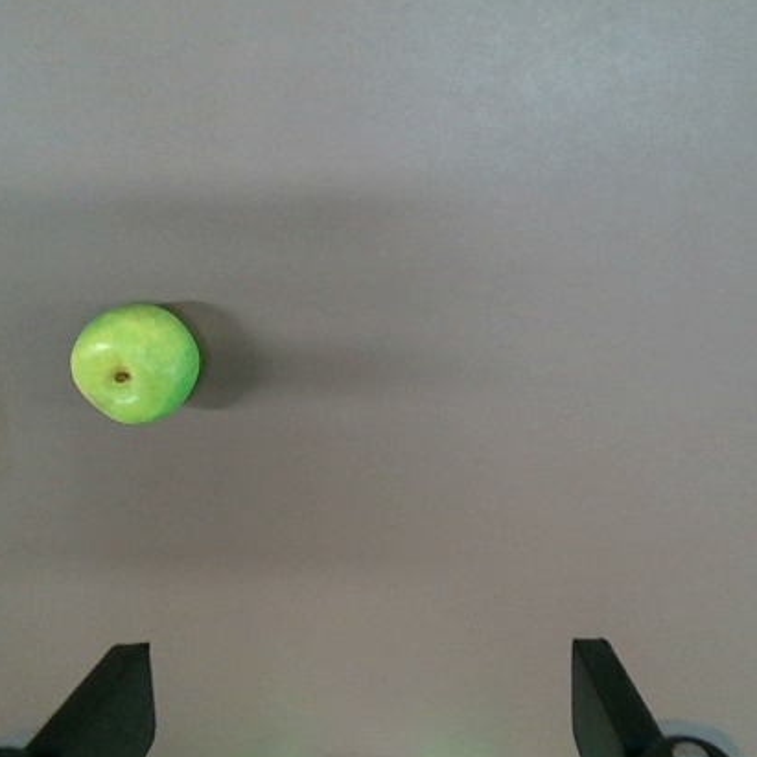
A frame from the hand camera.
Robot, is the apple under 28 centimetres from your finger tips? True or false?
false
